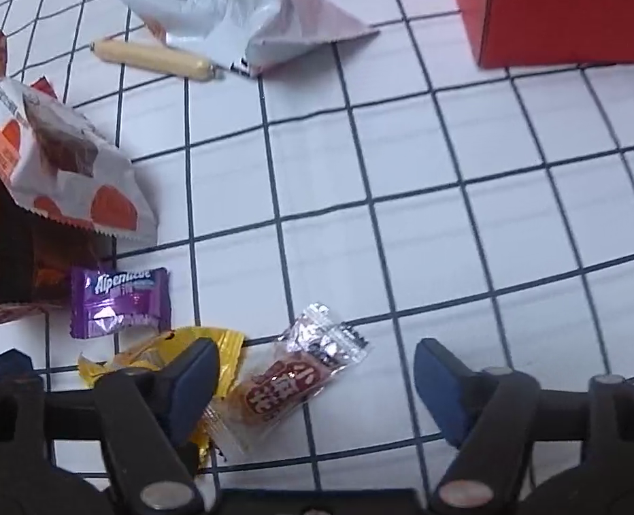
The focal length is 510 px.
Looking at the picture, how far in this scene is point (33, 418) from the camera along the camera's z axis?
7.2 cm

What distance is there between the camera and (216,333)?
0.627 feet

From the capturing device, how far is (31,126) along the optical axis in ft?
0.530

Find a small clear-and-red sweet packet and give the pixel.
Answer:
(292,377)

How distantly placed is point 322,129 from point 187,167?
64 millimetres

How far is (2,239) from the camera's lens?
166 mm

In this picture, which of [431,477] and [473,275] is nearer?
[431,477]

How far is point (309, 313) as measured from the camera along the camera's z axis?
0.631 feet

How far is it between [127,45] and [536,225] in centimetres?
22.7

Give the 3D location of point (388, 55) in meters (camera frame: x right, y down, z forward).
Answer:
(0.034, -0.096, 0.227)

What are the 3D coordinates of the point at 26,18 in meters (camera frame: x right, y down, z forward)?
(-0.209, -0.168, 0.290)

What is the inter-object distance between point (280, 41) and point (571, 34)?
129 millimetres

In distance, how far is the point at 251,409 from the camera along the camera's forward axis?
17.3cm

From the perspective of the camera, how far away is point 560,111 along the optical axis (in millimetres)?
204

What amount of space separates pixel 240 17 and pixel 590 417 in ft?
0.752

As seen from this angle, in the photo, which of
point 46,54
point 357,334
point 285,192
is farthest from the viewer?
point 46,54

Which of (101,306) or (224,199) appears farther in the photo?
(224,199)

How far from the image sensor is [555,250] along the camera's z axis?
185 millimetres
